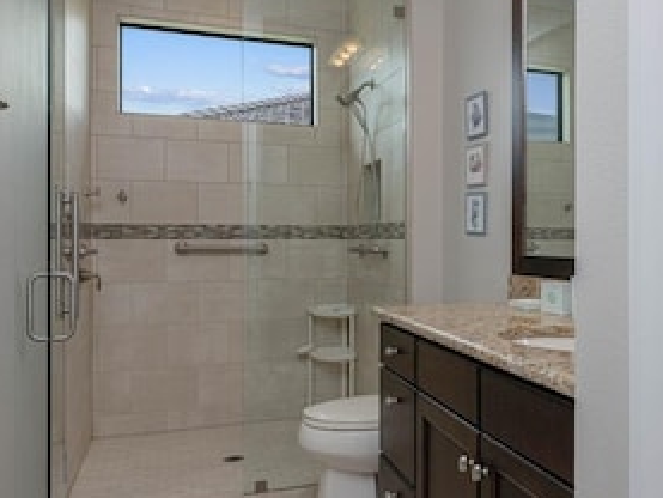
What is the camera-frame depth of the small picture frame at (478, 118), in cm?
236.3
